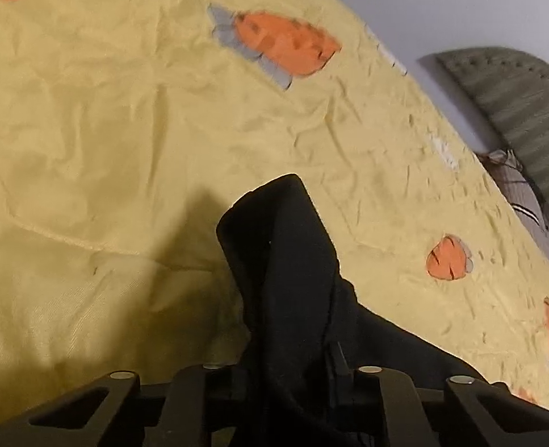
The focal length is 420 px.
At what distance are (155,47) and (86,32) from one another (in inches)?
1.87

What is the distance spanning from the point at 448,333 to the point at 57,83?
31.1 cm

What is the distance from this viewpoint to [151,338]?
144 mm

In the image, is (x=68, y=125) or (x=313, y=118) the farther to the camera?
(x=313, y=118)

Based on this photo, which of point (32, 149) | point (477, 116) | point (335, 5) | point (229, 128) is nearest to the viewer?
point (32, 149)

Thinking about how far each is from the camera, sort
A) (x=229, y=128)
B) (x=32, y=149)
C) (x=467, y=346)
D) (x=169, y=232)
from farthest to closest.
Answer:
1. (x=467, y=346)
2. (x=229, y=128)
3. (x=169, y=232)
4. (x=32, y=149)

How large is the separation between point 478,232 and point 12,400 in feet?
1.68

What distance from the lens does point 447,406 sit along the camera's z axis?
8.5 centimetres

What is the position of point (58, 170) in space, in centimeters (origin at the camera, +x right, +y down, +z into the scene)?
(-8.5, -2.2, 15.1)

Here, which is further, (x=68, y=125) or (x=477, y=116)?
(x=477, y=116)

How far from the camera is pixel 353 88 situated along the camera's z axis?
42.3cm

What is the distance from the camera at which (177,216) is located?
184 millimetres

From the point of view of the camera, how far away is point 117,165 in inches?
6.82

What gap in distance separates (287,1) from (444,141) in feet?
1.00

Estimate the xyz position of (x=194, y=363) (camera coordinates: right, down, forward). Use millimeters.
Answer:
(-31, 52, 152)

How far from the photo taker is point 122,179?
0.17 metres

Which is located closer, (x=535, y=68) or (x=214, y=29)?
(x=214, y=29)

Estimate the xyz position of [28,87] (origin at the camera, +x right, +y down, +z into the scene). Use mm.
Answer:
(-108, -60, 156)

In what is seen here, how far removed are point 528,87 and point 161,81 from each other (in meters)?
1.29

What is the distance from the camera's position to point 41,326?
119mm

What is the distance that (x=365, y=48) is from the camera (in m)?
0.56

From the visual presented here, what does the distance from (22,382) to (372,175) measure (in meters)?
0.30

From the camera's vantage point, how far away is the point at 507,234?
0.59m
